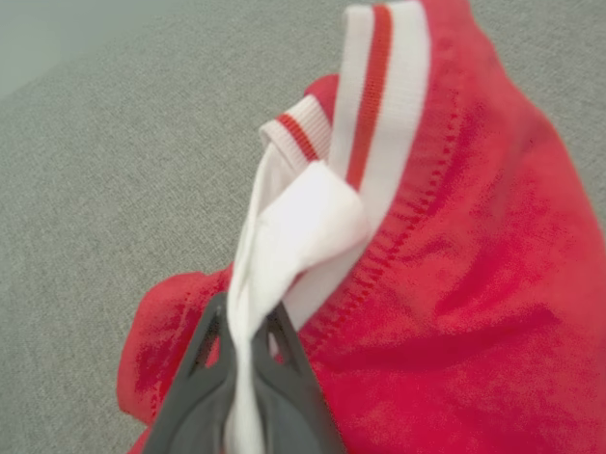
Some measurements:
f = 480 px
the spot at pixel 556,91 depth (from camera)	22.7 centimetres
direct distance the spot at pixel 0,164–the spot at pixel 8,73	62.1 centimetres
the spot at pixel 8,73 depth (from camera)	76.7 centimetres
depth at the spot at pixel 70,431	15.9 centimetres
